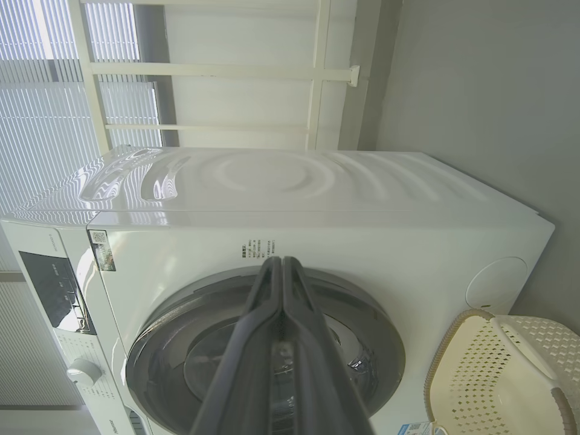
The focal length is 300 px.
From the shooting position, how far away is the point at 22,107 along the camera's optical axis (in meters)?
1.19

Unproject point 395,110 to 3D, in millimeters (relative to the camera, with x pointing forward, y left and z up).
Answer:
(1025, -344, 353)

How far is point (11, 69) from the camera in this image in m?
1.13

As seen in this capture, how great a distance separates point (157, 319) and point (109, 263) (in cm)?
10.3

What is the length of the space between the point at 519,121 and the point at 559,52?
0.377 feet

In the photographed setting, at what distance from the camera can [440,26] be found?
2.642ft

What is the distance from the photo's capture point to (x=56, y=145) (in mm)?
1260

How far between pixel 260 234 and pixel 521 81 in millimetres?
551

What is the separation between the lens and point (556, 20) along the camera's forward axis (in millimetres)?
493

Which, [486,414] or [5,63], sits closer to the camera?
[486,414]

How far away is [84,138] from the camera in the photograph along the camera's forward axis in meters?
1.27

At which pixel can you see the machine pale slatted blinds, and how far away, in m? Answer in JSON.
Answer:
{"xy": [9, 121], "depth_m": 1.194}

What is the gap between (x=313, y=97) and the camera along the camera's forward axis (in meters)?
1.20

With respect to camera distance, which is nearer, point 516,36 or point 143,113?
point 516,36

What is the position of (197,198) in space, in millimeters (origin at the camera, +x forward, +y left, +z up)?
(484, 154, 31)

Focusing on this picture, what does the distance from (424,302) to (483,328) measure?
0.11 meters

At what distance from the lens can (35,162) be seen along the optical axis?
1274 millimetres

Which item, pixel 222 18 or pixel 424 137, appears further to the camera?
pixel 222 18
